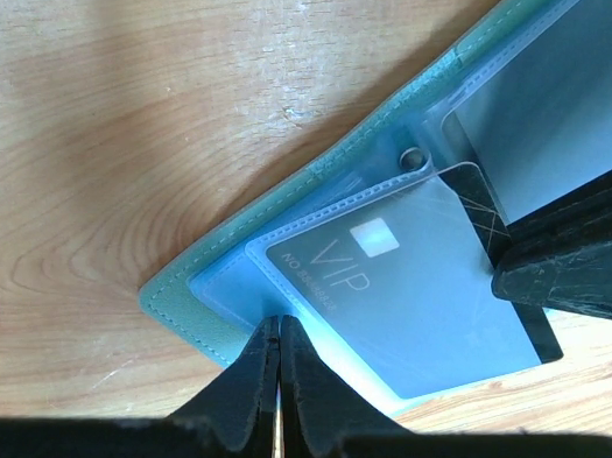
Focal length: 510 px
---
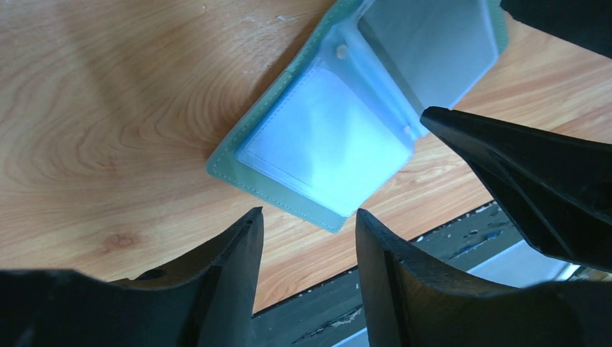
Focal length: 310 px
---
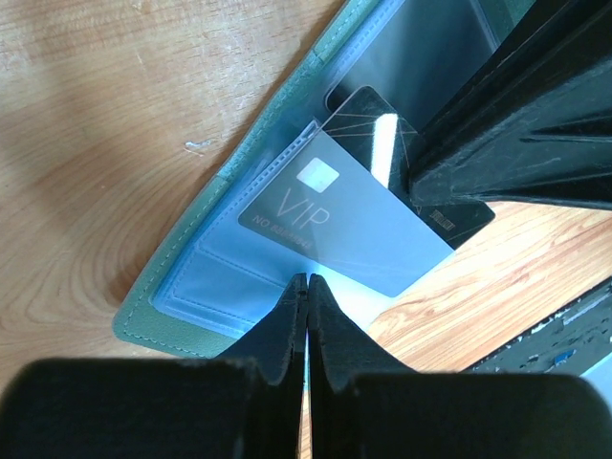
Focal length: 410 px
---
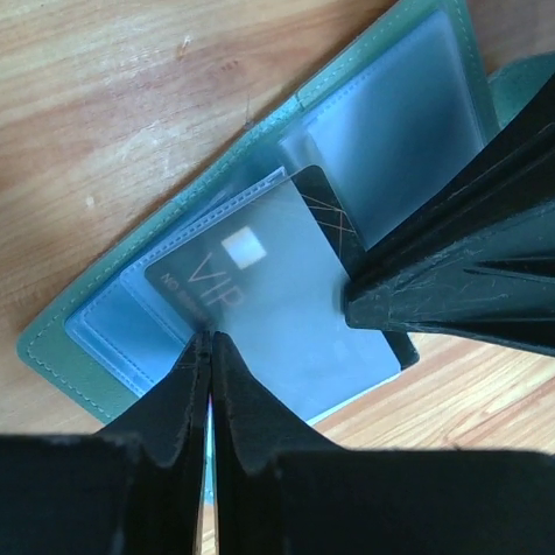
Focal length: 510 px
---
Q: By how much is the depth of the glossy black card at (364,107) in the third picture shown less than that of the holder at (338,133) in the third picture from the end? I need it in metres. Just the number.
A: 0.038
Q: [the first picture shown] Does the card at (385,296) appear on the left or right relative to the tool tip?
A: right
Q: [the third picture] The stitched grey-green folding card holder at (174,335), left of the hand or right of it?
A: left
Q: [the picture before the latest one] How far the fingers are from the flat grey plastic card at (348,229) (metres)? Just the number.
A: 0.026
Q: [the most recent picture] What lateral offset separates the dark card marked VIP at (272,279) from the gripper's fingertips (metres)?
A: right 0.018
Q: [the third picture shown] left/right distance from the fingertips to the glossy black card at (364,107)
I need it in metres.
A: right 0.017
